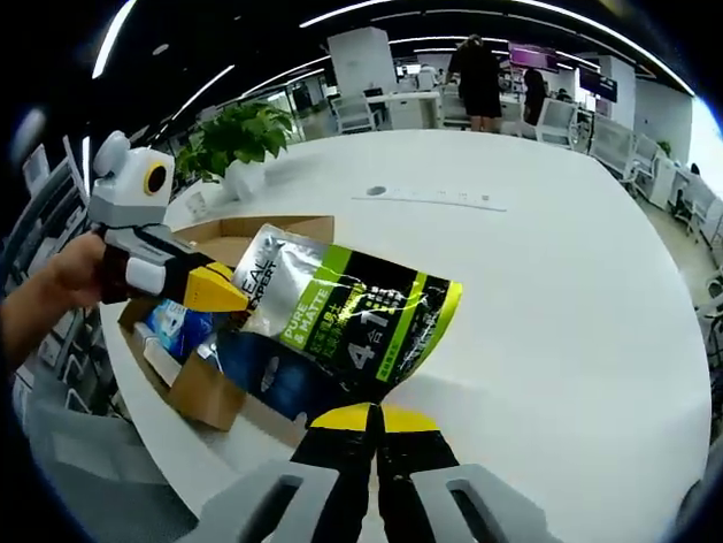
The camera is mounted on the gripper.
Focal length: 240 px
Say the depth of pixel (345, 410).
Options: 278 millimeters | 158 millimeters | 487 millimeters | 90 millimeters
90 millimeters
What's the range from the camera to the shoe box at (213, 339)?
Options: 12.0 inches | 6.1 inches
6.1 inches
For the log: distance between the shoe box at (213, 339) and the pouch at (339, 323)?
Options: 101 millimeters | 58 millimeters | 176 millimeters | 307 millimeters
101 millimeters
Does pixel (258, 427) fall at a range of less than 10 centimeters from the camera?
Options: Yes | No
No
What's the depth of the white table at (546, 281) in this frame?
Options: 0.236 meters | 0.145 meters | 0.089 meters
0.236 meters
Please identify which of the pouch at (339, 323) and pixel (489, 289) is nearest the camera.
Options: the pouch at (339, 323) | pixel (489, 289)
the pouch at (339, 323)
